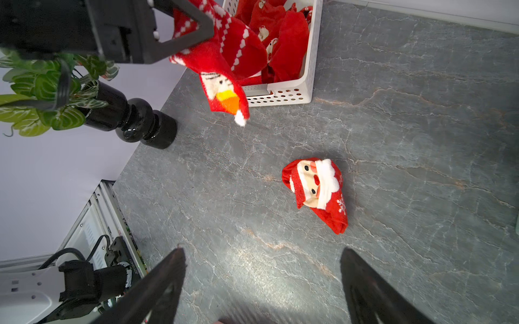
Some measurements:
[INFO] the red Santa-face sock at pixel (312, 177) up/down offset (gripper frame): down 2.5 inches
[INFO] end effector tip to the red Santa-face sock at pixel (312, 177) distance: 8.0 inches
